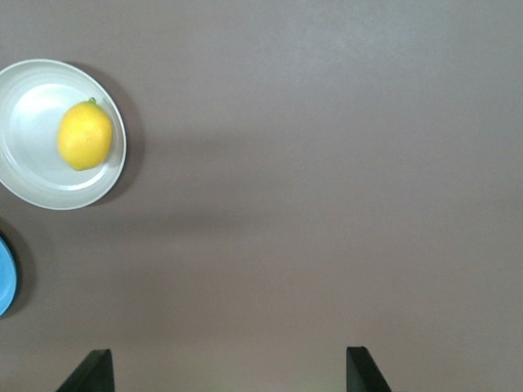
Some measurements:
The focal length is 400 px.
* **estimated depth of the lemon at <84, 134>:** 19.0 inches.
* **lens-to-pixel <487, 88> distance:** 20.7 inches.
* **viewer distance to pixel <2, 323>:** 24.7 inches.
* **viewer distance to pixel <71, 209>:** 21.7 inches.
* **greater camera distance (pixel <143, 297>, pixel <207, 30>):** Pixel <143, 297>.
* **camera depth of pixel <179, 275>:** 23.7 inches.
* **point-to-point distance the lemon at <84, 134>–pixel <451, 382>:** 26.8 inches.
* **depth reading for pixel <451, 382>:** 25.6 inches.
